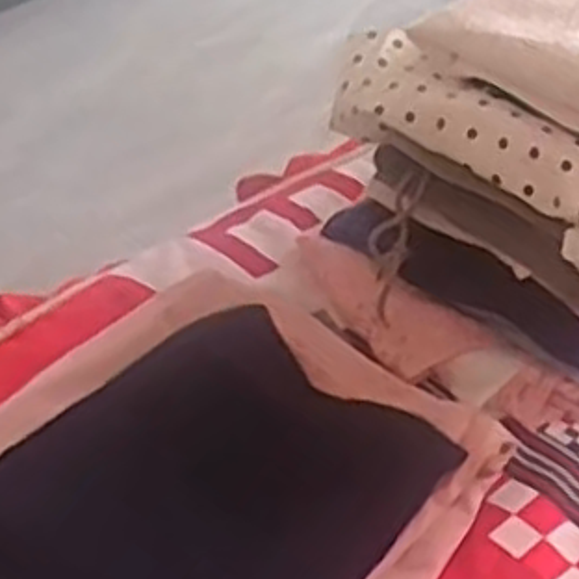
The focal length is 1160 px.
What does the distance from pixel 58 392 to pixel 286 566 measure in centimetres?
20.1

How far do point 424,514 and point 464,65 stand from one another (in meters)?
0.32

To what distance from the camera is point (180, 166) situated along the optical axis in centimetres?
193.8

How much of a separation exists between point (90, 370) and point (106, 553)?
13.8 centimetres

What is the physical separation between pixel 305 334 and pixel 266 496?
0.14 meters

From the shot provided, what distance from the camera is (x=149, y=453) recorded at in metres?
0.76

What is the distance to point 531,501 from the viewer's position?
2.536ft

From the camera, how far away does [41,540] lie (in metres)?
0.72

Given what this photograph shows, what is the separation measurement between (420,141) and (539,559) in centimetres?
29.5

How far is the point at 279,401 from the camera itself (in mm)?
778

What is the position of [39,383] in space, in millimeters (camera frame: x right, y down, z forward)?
(-166, 63, 800)

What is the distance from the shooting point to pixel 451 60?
81.8cm

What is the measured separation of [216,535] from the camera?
715mm

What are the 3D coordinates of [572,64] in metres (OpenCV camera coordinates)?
(0.179, -0.143, 0.720)

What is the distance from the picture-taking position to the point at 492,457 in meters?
0.73

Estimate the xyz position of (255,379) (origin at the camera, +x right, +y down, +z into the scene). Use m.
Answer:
(-0.022, 0.061, 0.790)

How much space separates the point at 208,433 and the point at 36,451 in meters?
0.11

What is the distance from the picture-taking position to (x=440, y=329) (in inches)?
34.49
